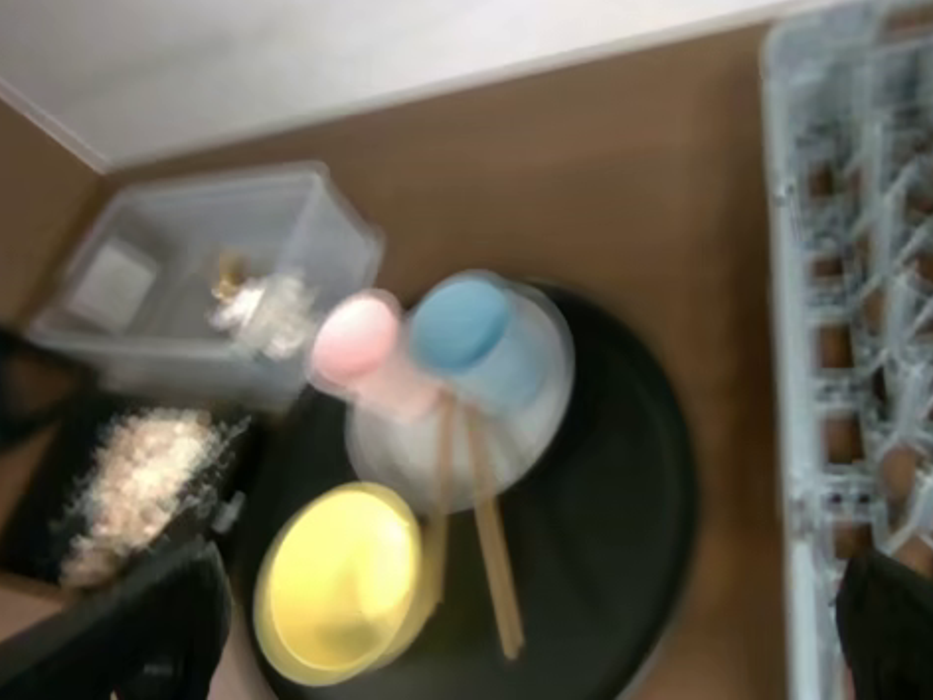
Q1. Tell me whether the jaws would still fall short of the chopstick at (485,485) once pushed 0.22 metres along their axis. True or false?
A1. true

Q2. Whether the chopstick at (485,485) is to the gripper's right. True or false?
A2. false

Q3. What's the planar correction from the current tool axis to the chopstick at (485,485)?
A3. left: 0.034 metres; down: 0.213 metres

